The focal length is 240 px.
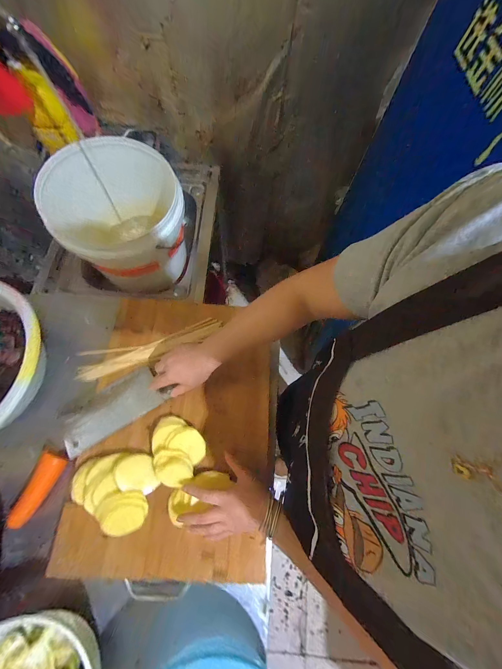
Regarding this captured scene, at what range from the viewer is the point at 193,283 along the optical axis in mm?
814

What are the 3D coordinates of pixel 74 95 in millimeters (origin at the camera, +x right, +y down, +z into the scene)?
(-473, -641, 652)

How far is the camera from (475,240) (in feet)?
0.51

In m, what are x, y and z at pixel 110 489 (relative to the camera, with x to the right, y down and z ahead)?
(-0.241, 0.266, 0.418)

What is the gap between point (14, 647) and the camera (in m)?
0.36

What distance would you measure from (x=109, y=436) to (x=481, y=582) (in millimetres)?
531

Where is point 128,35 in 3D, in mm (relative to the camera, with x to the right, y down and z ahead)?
(-351, -856, 697)

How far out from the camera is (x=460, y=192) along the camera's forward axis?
169mm

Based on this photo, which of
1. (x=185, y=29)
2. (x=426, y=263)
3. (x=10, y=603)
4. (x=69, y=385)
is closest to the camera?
(x=426, y=263)

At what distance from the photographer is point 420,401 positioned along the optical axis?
17.6 cm

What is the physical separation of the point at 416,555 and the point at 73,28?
4.210ft

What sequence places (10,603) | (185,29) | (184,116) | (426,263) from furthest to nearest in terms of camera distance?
1. (184,116)
2. (185,29)
3. (10,603)
4. (426,263)

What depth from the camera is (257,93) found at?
31.09 inches

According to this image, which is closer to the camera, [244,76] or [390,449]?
[390,449]

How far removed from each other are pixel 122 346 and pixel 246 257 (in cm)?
109.0

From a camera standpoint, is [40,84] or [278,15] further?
[278,15]

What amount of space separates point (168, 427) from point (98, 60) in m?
1.09

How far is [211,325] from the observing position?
0.56m

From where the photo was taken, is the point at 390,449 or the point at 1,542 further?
the point at 1,542

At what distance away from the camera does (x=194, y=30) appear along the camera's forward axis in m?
0.70

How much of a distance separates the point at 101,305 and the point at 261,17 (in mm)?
992

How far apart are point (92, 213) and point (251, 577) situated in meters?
1.01

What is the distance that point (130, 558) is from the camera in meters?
0.41
